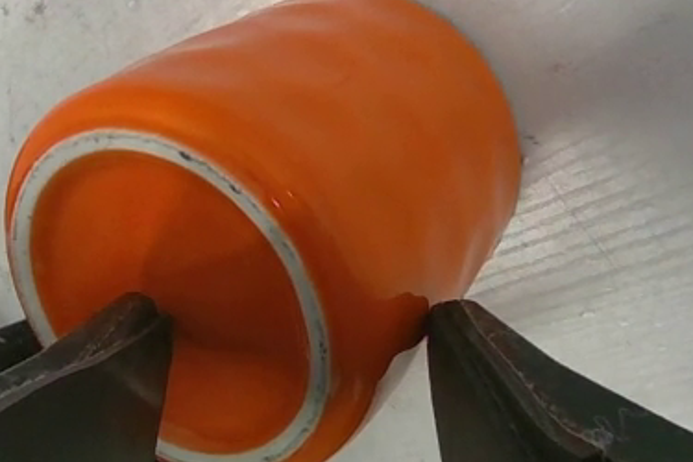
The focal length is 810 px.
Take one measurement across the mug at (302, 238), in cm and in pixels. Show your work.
Physical size ≈ 6.8 cm
Edge pixels: (131, 67), (411, 346)
Size in pixels = √((411 − 131)² + (346 − 67)²) = 395 px
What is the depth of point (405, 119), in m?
0.15
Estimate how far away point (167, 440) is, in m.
0.15
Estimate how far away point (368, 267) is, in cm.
12.7
